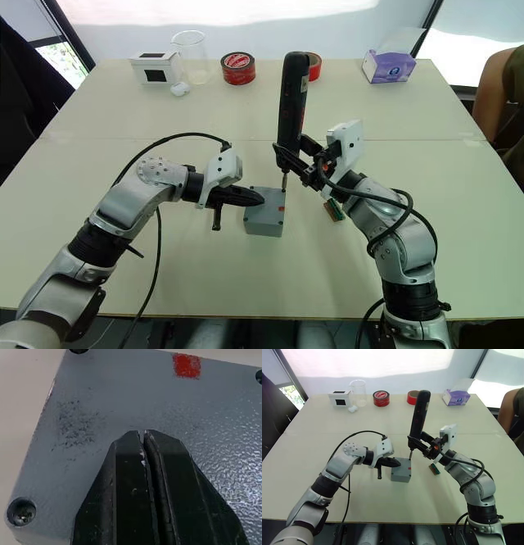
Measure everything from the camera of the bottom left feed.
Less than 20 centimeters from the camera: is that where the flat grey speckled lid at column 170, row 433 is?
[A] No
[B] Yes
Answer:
[B] Yes
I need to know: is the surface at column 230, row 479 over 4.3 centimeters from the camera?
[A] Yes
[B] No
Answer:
[A] Yes
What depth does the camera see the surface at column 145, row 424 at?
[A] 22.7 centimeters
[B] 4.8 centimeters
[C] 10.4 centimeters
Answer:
[C] 10.4 centimeters
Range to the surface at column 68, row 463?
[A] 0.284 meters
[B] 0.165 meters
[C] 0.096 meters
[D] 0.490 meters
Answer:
[C] 0.096 meters
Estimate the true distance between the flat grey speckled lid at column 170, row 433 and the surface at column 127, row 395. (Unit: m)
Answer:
0.018 meters
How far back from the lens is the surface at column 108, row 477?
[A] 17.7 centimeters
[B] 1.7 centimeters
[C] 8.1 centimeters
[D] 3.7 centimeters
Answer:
[C] 8.1 centimeters
